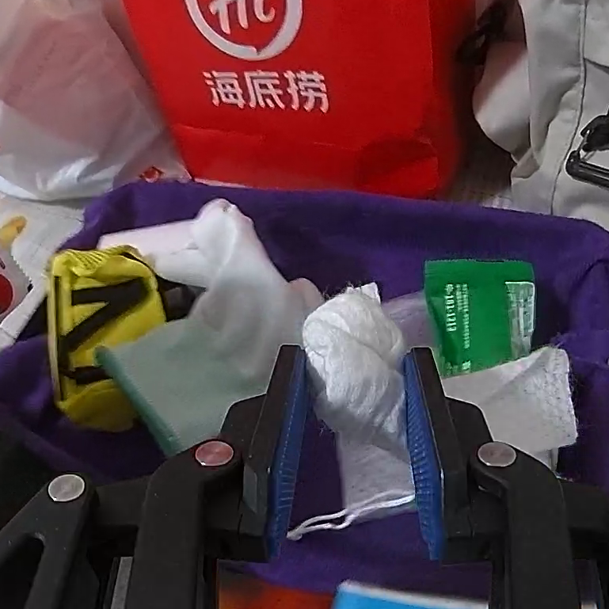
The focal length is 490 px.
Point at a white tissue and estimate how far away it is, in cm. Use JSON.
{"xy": [355, 350], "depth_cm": 11.4}
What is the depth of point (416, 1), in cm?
23.2
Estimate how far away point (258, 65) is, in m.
0.293
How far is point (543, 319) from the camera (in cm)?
24.2
